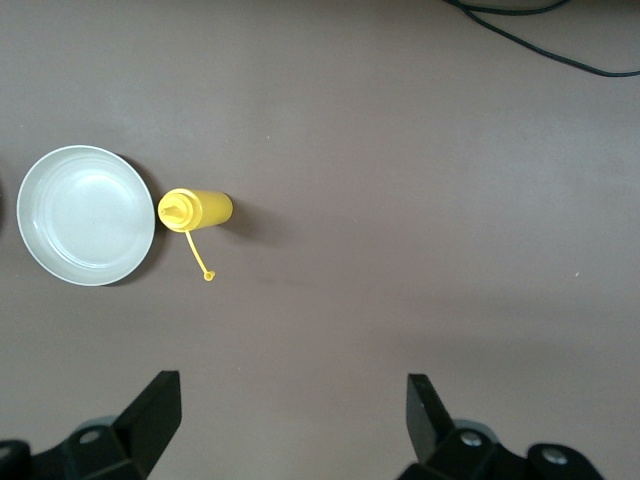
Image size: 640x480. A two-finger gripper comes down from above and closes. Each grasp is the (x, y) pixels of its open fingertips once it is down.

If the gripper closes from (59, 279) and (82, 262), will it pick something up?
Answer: No

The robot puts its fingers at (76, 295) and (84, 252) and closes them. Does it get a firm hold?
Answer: Yes

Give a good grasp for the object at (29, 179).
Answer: [[79, 139], [83, 170]]

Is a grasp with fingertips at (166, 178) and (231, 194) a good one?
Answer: No

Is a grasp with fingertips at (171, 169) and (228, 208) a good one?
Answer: No

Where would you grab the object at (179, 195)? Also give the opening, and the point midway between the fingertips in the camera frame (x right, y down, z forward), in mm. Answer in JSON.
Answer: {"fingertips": [[167, 230], [208, 191]], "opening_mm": 68, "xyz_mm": [-157, -36, 453]}

